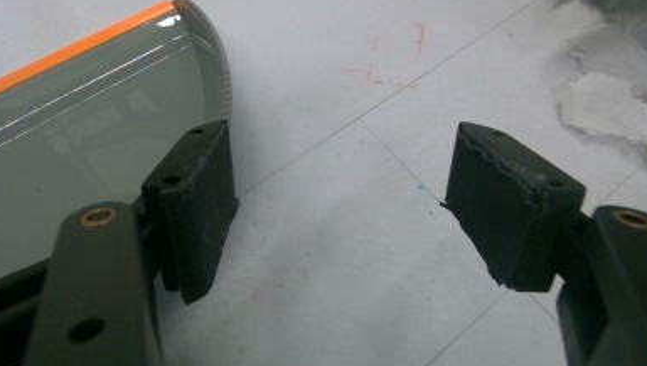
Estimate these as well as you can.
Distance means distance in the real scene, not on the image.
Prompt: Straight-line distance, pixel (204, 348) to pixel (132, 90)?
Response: about 0.127 m

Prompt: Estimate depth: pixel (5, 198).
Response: about 0.157 m

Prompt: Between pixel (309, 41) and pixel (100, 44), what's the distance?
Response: about 0.110 m

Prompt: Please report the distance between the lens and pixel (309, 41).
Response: about 0.192 m

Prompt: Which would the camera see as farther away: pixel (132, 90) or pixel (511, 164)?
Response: pixel (132, 90)

